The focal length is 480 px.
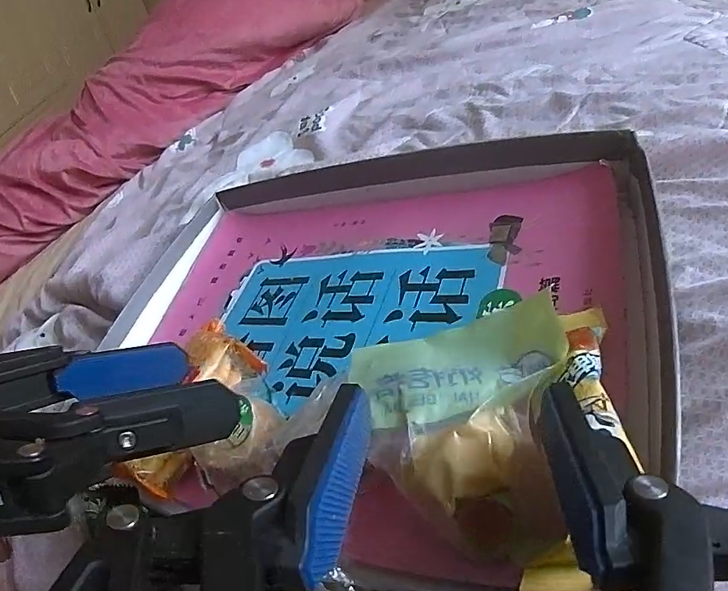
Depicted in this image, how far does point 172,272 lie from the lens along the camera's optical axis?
323mm

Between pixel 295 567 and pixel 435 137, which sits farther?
pixel 435 137

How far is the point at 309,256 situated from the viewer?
0.295 meters

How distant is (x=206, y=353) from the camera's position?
221 millimetres

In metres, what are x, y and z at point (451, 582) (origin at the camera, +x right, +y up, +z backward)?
(0.022, -0.087, -0.125)

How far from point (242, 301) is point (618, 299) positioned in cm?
21.3

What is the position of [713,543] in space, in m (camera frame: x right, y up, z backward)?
(0.054, -0.043, -0.055)

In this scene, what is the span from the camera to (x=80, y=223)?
674mm

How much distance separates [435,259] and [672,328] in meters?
0.134

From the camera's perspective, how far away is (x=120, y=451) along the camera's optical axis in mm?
115

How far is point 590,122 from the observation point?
0.303m

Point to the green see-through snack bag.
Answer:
(465, 398)

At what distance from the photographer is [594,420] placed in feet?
0.362

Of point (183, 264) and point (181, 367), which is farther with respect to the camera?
point (183, 264)

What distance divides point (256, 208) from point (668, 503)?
33.1 cm

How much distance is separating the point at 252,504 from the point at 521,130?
12.96 inches

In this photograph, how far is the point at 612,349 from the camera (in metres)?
0.164

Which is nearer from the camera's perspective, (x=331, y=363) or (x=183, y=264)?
(x=331, y=363)
